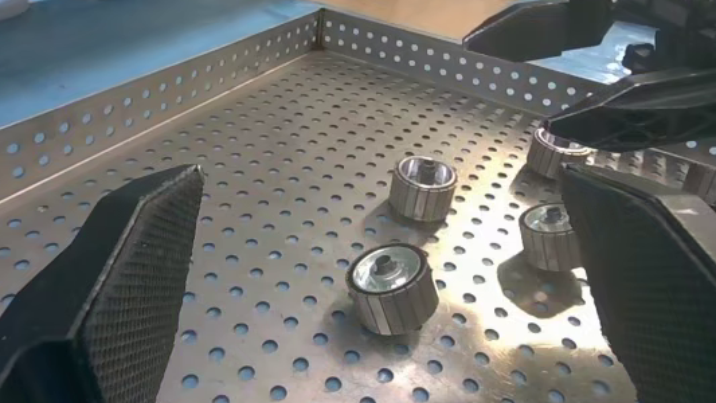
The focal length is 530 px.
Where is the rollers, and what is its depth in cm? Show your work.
Location: (394, 288)
Endpoints: (381, 246), (403, 335)
Size in pixels = √((403 − 381)² + (335 − 246)²) = 92 px
Physical size ≈ 3.8 cm
Depth = focal length × physical size ÷ size in pixels = 530 × 3.8 ÷ 92 = 21.9 cm
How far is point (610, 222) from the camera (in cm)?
8.6
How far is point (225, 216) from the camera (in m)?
0.278
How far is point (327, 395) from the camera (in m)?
0.193
